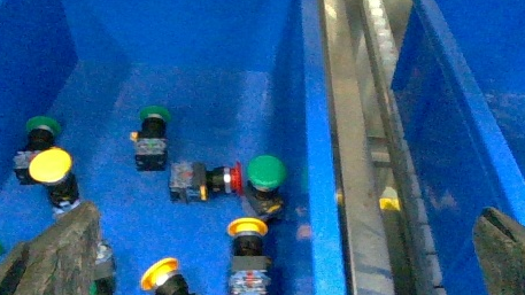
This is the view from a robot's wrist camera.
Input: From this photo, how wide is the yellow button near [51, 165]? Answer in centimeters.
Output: about 4.0 centimeters
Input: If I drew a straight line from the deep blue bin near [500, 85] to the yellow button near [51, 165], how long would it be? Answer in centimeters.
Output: about 61.6 centimeters
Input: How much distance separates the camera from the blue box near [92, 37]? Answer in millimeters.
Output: about 677 millimeters
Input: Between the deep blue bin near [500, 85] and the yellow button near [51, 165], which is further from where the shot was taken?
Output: the deep blue bin
